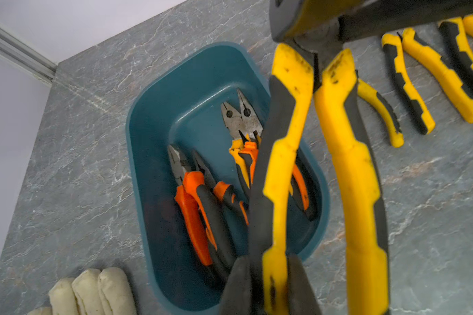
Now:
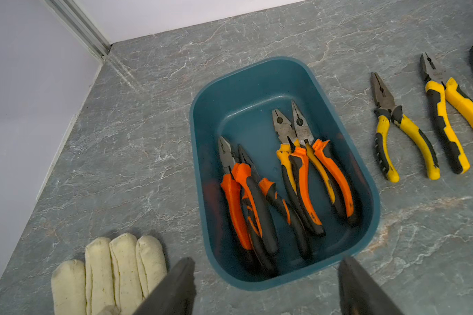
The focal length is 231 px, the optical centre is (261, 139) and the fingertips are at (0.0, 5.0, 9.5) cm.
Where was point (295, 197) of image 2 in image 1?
[250, 197]
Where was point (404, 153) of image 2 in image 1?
[366, 122]
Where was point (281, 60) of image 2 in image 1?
[216, 47]
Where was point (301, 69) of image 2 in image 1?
[238, 52]
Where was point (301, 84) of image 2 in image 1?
[244, 68]
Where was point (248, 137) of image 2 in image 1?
[202, 138]
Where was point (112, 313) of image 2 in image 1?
out of view
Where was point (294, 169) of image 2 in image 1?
[247, 166]
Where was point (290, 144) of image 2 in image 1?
[241, 138]
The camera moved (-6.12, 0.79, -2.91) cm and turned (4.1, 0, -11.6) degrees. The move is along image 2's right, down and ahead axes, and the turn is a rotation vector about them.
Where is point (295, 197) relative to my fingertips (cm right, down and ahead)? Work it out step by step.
Same point in image 1: (250, 197)
Lens distortion: small
With the camera's turn undone = (250, 197) rotated by (-4.1, 0, 11.6) degrees = (236, 211)
Shift in x = 236 - 295 = -59 px
Pixels from centre = 236 - 261 = -25 px
Depth = (focal length · move right - pixels from centre · move ahead) / shift = (231 · (-6.12) - (-25) · (-2.91)) / (-59) = (-1413.72 - 72.75) / (-59) = -1486.47 / (-59) = 25.2 cm
Right of the camera ≈ 3.7 cm
Down from the camera ≈ 5.8 cm
Offset = (right, down, depth) - fingertips = (3.7, 5.8, 25.2) - (0.0, 5.0, 9.5) = (3.7, 0.8, 15.7) cm
Would closing now pinch that exact spot? no
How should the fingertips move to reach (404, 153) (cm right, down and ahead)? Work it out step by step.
Same point in image 1: (366, 122)
Lens distortion: small
With the camera's turn undone = (366, 122) rotated by (-4.1, 0, 11.6) degrees = (366, 160)
Shift in x = 366 - 404 = -38 px
Pixels from centre = 366 - 261 = 105 px
Depth = (focal length · move right - pixels from centre · move ahead) / shift = (231 · (-6.12) - 105 · (-2.91)) / (-38) = (-1413.72 - (-305.55)) / (-38) = -1108.17 / (-38) = 29.2 cm
Right of the camera ≈ 18.2 cm
Down from the camera ≈ 1.6 cm
Offset = (right, down, depth) - fingertips = (18.2, 1.6, 29.2) - (0.0, 5.0, 9.5) = (18.2, -3.4, 19.7) cm
Would closing now pinch that exact spot? no
